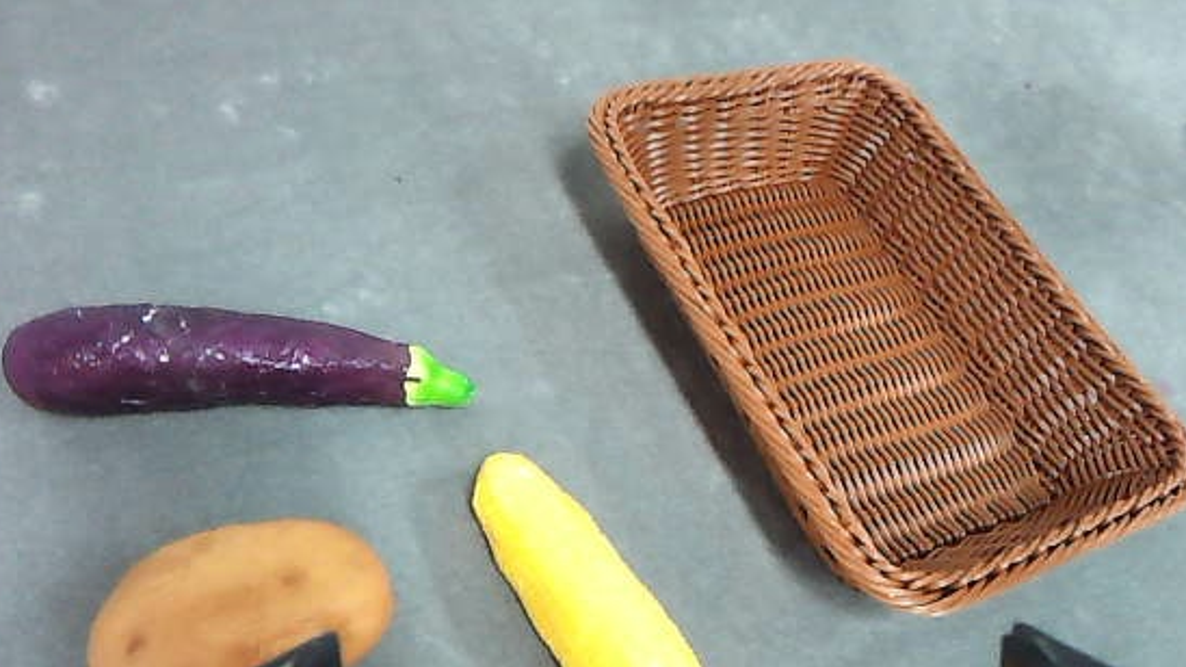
the eggplant at x=130, y=358 span across:
3.6 cm
distance from camera to the brown potato at x=221, y=600:
30.8 cm
